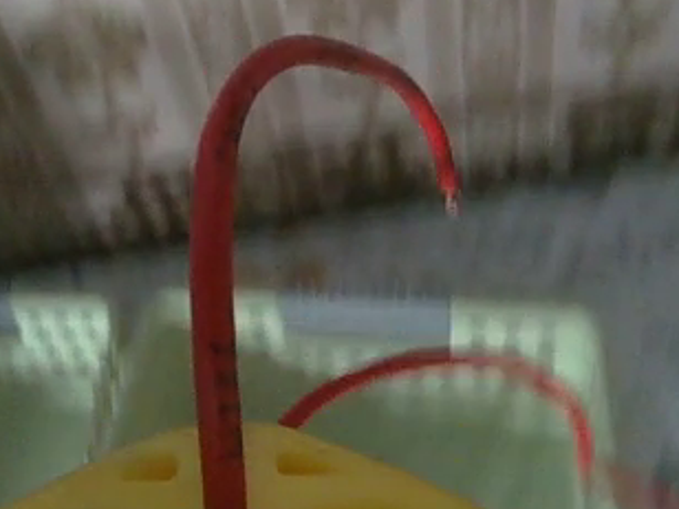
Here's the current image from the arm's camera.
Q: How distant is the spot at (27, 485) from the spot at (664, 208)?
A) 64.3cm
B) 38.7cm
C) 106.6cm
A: B
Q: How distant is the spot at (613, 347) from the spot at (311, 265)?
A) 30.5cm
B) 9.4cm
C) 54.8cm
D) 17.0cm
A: D
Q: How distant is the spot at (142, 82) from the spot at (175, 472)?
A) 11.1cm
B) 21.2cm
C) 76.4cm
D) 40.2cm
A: D
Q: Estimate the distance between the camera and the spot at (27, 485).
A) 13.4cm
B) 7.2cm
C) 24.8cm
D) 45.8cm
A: D
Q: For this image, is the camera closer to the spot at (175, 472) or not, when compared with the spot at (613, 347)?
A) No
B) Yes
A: B
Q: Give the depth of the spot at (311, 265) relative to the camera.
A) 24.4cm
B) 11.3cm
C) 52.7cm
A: C
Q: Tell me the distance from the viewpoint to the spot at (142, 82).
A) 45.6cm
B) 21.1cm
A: A
